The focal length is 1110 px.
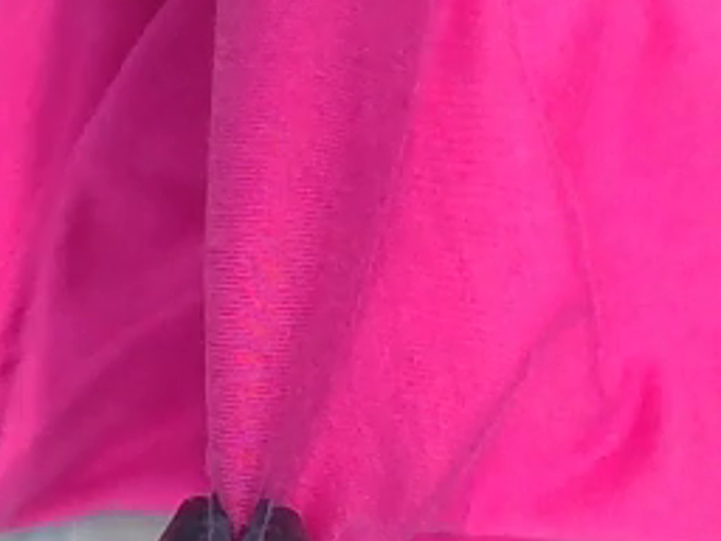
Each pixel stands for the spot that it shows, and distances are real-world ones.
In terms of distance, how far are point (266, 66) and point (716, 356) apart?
0.441 ft

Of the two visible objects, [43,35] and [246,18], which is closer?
[246,18]

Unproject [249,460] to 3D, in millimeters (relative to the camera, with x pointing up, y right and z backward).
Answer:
(-24, -14, -135)

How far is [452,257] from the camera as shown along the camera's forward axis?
192mm

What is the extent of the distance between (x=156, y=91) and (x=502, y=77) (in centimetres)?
6.3

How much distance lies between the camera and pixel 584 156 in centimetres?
22.4

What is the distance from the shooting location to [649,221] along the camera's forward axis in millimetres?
228

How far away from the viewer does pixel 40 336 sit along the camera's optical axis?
205 millimetres

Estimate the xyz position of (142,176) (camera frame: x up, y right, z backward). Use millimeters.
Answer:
(17, -41, -207)

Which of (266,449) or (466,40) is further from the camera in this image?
(466,40)

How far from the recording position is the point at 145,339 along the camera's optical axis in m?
0.204

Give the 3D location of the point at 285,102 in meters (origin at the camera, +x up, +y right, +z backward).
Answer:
(0.020, -0.009, -0.134)

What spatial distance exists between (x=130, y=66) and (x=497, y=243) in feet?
0.245

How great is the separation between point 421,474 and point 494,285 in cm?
3.6

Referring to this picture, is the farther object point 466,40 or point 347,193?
point 466,40

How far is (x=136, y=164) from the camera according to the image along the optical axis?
20.7cm

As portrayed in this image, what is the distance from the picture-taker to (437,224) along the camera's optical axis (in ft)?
0.631

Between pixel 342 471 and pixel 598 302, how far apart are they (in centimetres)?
8.0

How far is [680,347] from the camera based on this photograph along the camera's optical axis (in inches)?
8.98

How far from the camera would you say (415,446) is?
18.2cm

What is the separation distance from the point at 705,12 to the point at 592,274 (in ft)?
0.187
